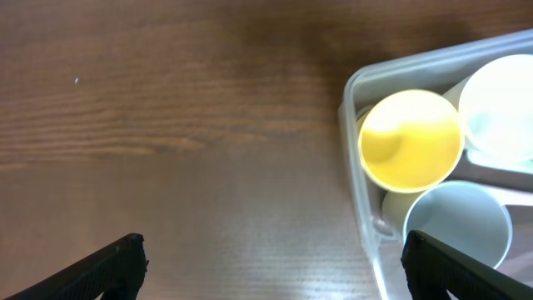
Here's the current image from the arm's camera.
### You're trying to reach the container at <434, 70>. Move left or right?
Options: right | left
right

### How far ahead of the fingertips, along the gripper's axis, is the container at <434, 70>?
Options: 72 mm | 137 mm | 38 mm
137 mm

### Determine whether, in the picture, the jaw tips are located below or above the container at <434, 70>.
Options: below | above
below

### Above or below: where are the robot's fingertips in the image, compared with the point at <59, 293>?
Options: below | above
above

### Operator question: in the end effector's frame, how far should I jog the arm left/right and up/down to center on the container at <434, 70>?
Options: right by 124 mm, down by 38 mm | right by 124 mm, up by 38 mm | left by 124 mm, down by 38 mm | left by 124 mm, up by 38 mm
right by 124 mm, up by 38 mm

